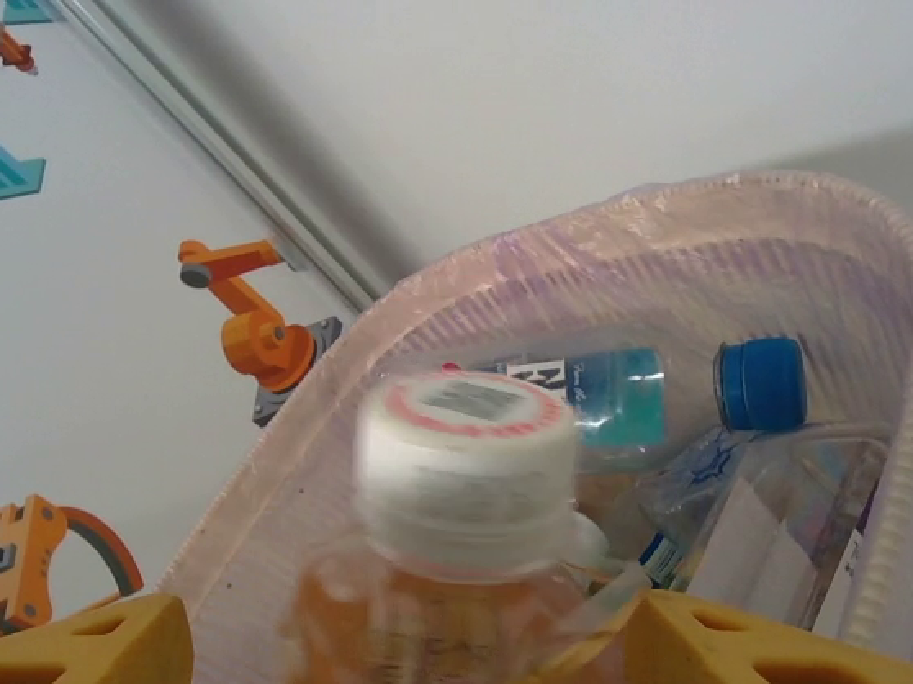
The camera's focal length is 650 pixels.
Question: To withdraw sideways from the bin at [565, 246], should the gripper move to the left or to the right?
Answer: Left

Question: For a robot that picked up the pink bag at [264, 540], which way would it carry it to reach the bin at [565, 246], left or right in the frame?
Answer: Right

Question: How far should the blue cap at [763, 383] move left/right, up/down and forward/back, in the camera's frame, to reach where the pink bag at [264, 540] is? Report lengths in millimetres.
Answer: Left by 178 mm, down by 68 mm, forward by 77 mm

